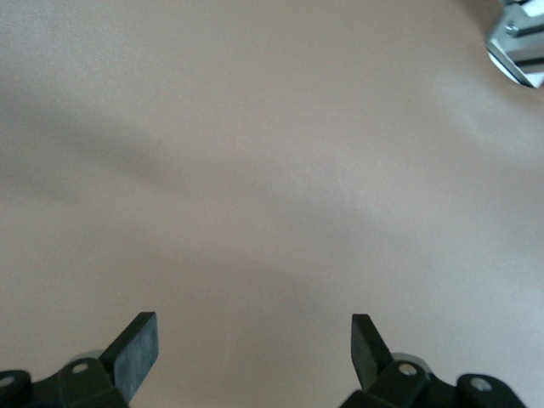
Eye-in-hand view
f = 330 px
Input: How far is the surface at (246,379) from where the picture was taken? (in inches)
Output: 14.2 inches
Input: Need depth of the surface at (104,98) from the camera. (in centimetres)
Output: 25.3 centimetres
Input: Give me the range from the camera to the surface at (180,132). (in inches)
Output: 10.8 inches
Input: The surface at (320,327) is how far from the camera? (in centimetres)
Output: 36.4 centimetres
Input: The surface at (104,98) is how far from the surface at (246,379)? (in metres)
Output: 0.312 metres
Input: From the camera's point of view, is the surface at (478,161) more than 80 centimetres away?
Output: no
